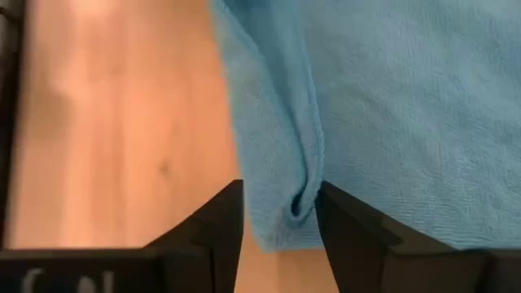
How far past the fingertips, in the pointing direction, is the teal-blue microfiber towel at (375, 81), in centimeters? 4.9 centimeters
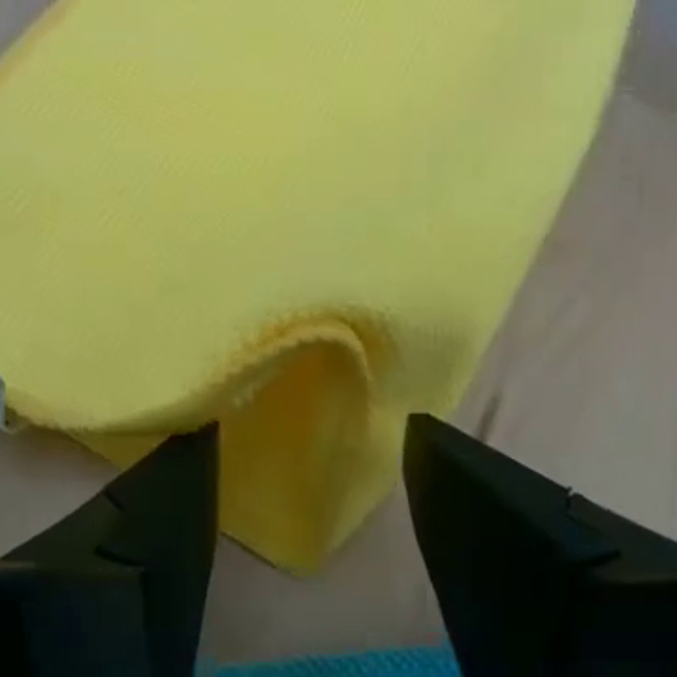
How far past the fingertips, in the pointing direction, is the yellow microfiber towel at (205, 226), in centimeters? 4.1 centimeters
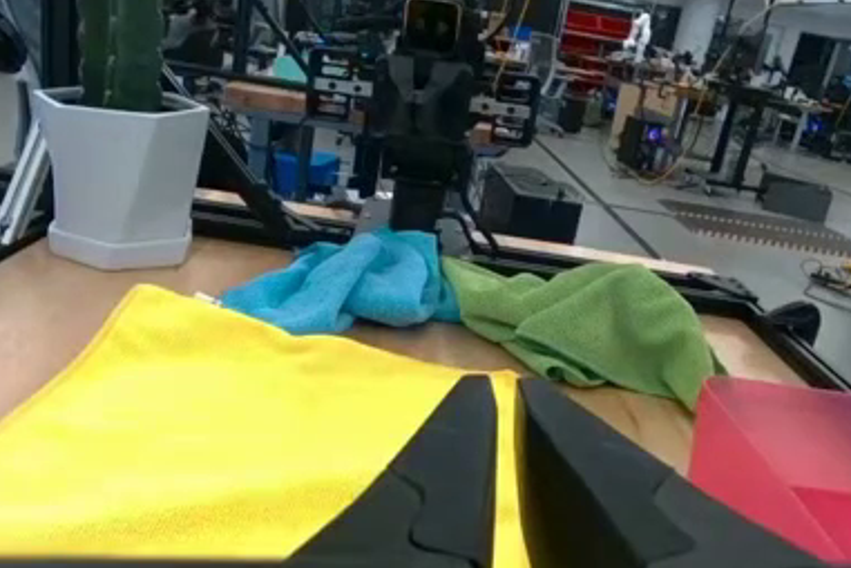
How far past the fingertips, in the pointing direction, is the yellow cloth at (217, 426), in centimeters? 28.3 centimeters
